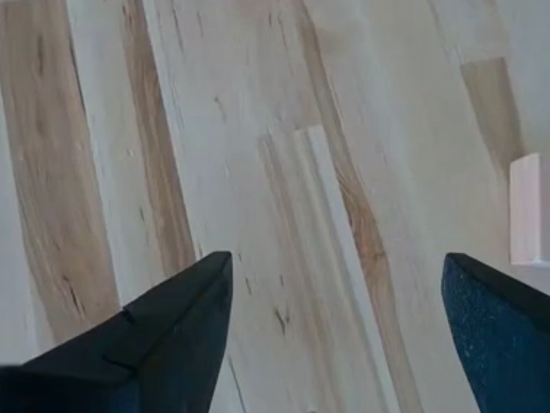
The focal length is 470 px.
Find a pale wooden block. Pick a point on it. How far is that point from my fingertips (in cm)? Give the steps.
Where the fingertips would meet: pixel (347, 277), depth: about 11.0 cm
Pale wooden block: pixel (547, 175), depth: about 24.9 cm
Forward = object depth - fingertip depth = 24.9 - 11.0 = 13.9 cm
Right of the fingertips: about 12.0 cm
Down from the fingertips: about -3.0 cm
Total distance = sqrt(forward^2 + right^2 + down^2) = sqrt(13.9^2 + 12.0^2 + (-3.0)^2) = 18.6 cm
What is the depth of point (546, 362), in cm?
6.9
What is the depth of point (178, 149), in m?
0.265
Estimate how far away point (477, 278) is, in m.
0.090
